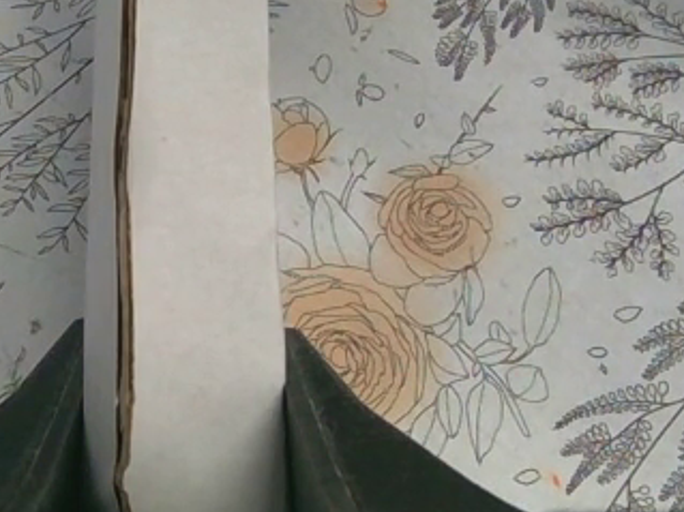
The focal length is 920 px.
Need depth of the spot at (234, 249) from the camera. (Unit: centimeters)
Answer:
12.3cm
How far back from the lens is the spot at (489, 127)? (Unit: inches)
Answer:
9.4in
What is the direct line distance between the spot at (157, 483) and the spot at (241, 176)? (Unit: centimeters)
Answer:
4.4cm
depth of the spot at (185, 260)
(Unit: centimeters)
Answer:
12.0cm
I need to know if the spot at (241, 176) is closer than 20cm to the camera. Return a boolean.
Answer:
True
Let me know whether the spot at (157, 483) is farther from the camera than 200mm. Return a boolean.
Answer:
False
